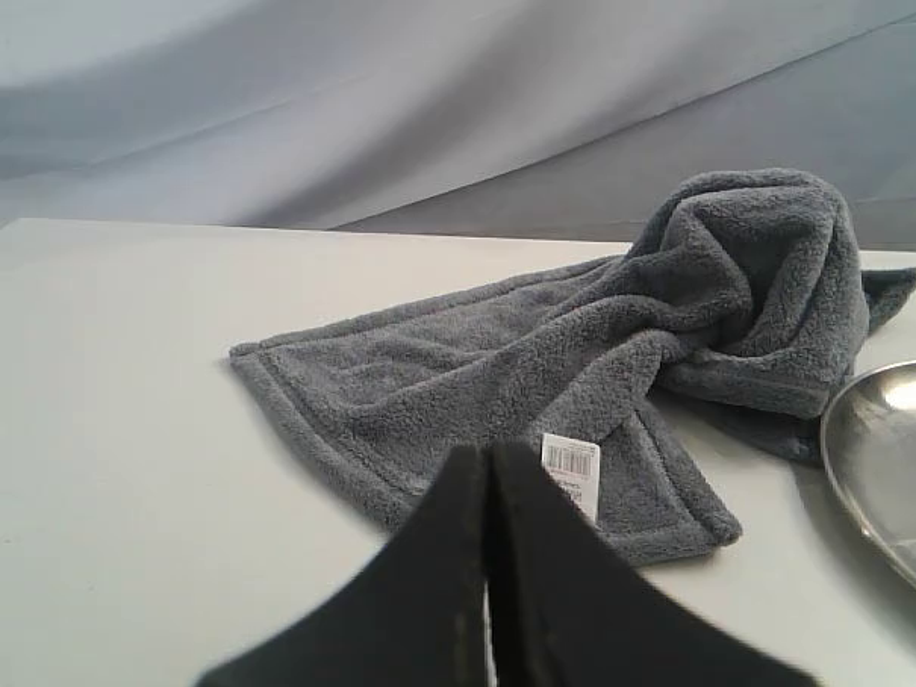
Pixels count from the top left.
Measure the sideways offset of the white tag at pixel (571, 462) from the jaws. Measure in meters. My estimate is 0.047 meters right.
How much more must the gripper move forward for its fingers to be level with the white tag at pixel (571, 462) in meters? Around 0.251 meters to go.
